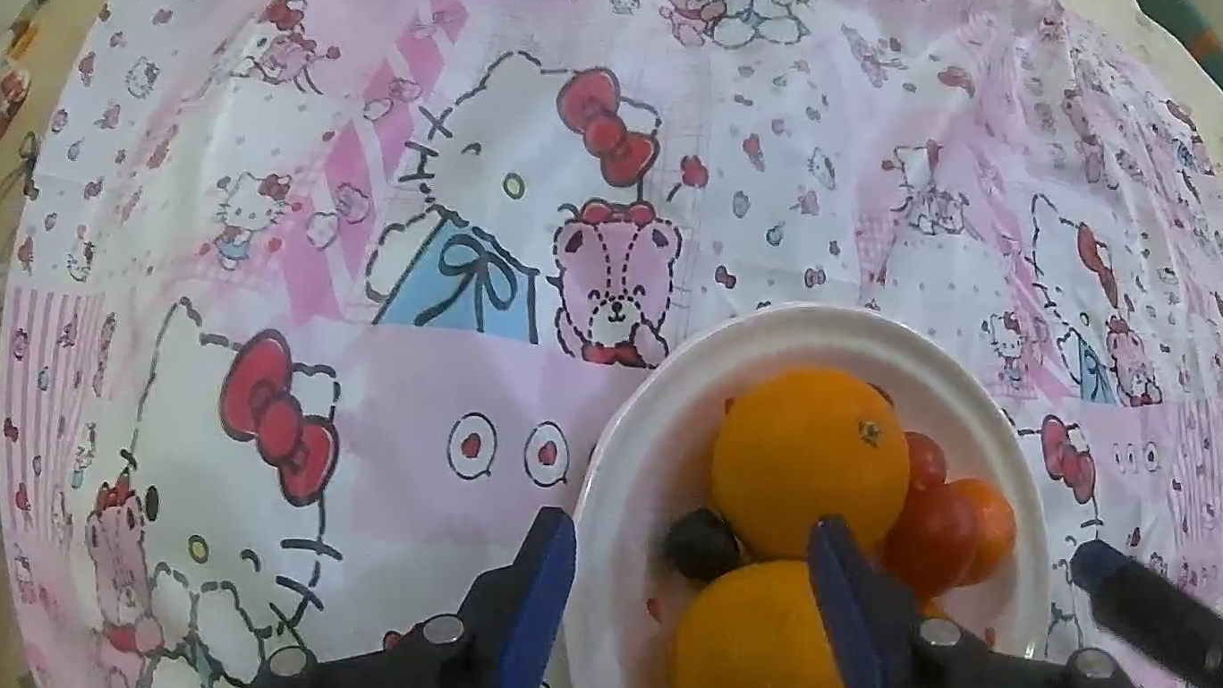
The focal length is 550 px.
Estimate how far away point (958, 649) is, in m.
0.068
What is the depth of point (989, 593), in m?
0.198
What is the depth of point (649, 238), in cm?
18.8
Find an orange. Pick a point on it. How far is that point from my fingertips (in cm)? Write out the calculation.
Where the fingertips would meet: pixel (688, 529), depth ≈ 13.1 cm
Orange: pixel (808, 446), depth ≈ 14.7 cm
Forward = object depth - fingertip depth = 14.7 - 13.1 = 1.6 cm
Right of the fingertips ≈ 3.2 cm
Down from the fingertips ≈ -1.8 cm
Distance = √(forward² + right² + down²) = √(1.6² + 3.2² + (-1.8)²) = 4.0 cm
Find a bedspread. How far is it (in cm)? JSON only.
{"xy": [450, 115], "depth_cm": 17.5}
